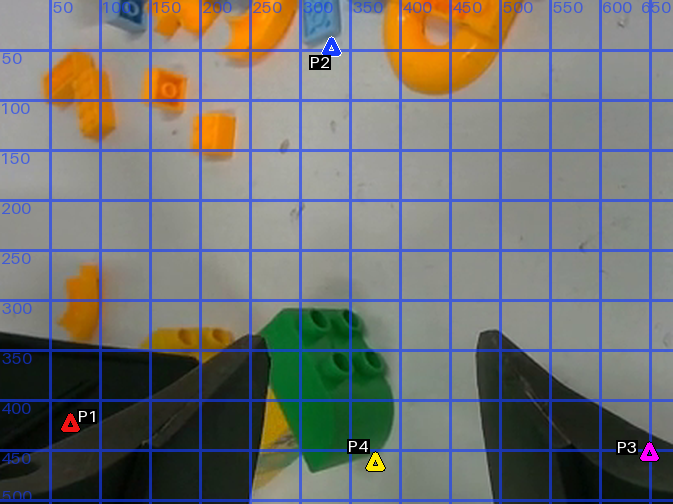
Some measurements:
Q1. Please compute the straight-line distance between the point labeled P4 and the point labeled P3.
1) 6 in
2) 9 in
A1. 1)

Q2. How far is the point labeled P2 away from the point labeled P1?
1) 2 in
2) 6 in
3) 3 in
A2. 2)

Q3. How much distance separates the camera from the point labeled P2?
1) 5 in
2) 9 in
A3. 2)

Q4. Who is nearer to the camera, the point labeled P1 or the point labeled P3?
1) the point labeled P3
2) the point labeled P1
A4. 1)

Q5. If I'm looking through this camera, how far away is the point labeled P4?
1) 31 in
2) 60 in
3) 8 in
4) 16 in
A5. 3)

